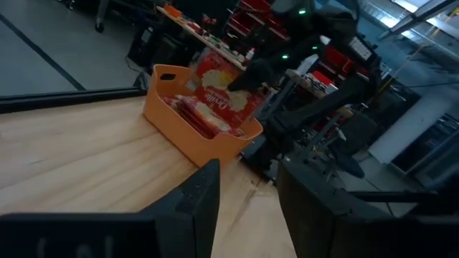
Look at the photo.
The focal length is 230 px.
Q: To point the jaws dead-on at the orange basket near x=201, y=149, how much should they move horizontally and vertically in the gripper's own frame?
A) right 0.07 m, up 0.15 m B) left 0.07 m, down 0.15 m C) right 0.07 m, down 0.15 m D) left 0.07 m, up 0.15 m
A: B
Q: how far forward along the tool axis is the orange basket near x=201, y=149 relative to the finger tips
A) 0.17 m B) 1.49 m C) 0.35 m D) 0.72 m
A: C
